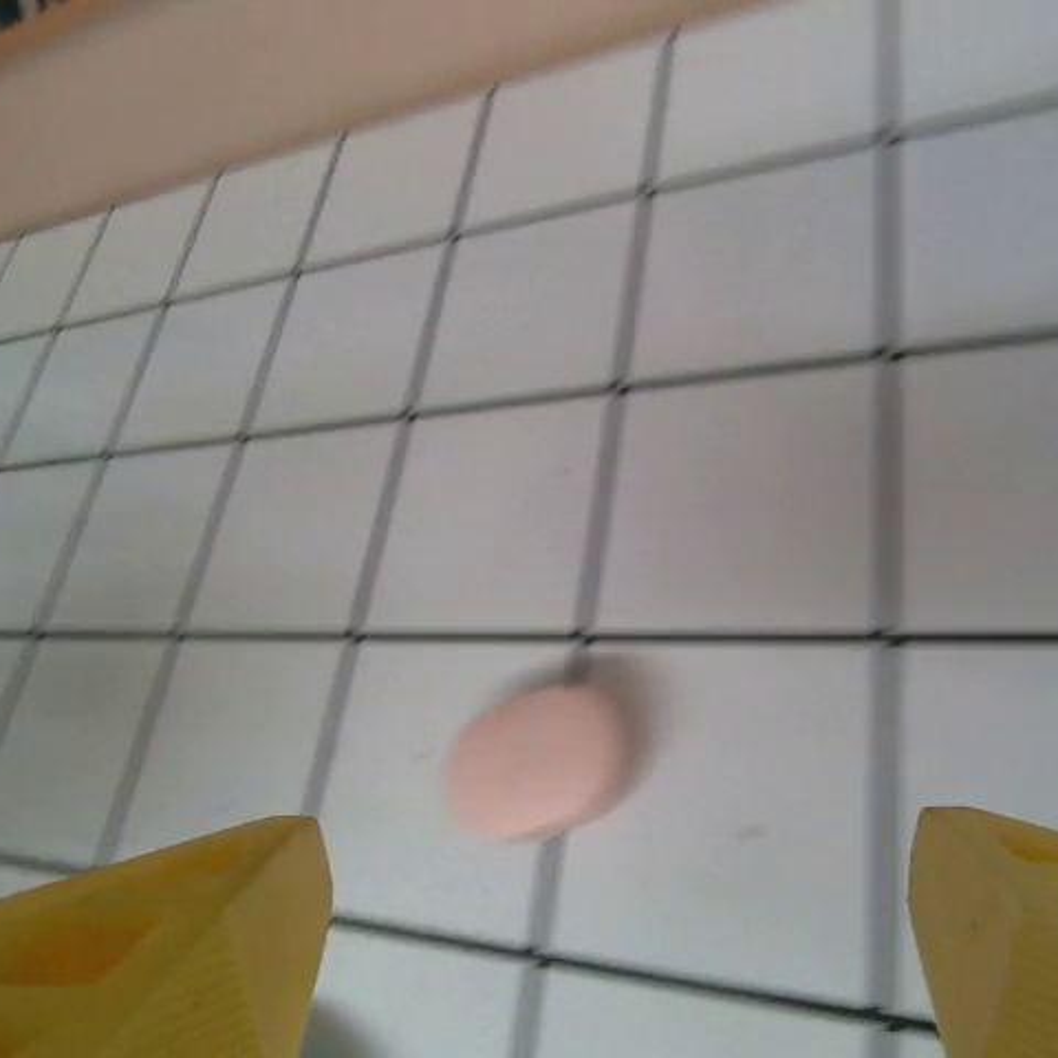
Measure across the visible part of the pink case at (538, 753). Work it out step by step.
Physical span ≈ 4.3 cm
Endpoints: (519, 696), (564, 829)
Apparent span = √((564 − 519)² + (829 − 696)²) = 140 px
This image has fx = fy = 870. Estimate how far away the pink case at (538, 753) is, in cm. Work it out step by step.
Distance = focal length × physical span ÷ apparent span = 870 × 4.3 ÷ 140 = 26.7 cm
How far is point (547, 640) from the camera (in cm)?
30.3
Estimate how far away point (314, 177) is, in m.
0.49
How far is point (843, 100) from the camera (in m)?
0.35
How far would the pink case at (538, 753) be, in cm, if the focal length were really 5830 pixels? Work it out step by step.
Distance = focal length × physical span ÷ apparent span = 5830 × 4.3 ÷ 140 = 179.1 cm
